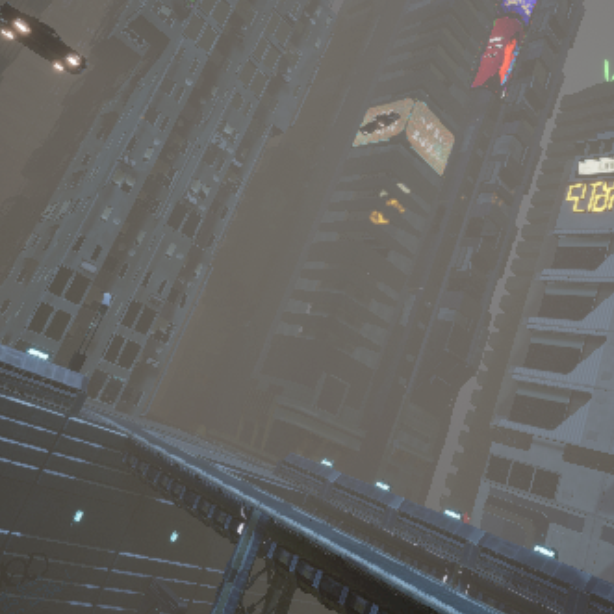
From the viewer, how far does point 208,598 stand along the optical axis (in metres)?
38.3

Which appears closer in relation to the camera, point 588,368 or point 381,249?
point 588,368

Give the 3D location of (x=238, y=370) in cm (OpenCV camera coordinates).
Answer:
(-749, 689, 6738)

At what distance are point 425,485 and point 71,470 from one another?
156ft

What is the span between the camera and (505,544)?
104 feet

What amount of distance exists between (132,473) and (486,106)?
204ft

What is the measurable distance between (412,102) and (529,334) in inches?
1219

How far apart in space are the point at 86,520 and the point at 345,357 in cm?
3587

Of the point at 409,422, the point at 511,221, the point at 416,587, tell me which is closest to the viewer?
the point at 416,587

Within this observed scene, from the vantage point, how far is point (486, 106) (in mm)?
73601

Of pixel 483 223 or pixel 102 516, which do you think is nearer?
pixel 102 516

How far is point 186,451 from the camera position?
36315 mm

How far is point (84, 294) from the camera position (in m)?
46.3

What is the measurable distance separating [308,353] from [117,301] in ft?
71.6

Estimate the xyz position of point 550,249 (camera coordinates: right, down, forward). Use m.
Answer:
(29.93, -7.17, 70.96)

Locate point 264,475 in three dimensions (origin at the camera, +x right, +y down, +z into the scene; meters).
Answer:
(-2.79, 11.40, 41.28)

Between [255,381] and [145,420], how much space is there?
60.5 feet

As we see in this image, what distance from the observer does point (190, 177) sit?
5051cm

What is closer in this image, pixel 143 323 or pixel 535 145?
pixel 143 323

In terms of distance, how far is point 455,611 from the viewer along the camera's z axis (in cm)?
1707

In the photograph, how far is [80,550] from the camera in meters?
33.1

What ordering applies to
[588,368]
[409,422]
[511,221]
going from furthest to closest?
[511,221], [409,422], [588,368]

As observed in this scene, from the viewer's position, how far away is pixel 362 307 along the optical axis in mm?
65875
